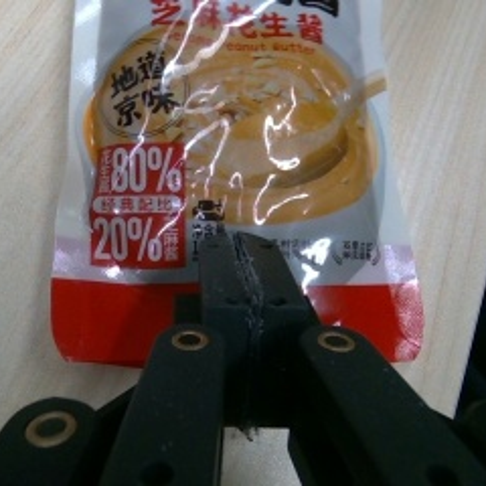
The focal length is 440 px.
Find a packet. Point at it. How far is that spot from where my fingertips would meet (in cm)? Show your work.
Where the fingertips would meet: pixel (234, 272), depth ~ 11.4 cm
Packet: pixel (227, 104), depth ~ 11.5 cm
Ahead = object depth - fingertip depth = 11.5 - 11.4 = 0.1 cm
Right of the fingertips ~ -0.1 cm
Down from the fingertips ~ -4.4 cm
Distance = sqrt(ahead**2 + right**2 + down**2) = sqrt(0.1**2 + (-0.1)**2 + (-4.4)**2) = 4.4 cm
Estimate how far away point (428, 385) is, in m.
0.12
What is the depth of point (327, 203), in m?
0.12
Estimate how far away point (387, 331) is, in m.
0.11
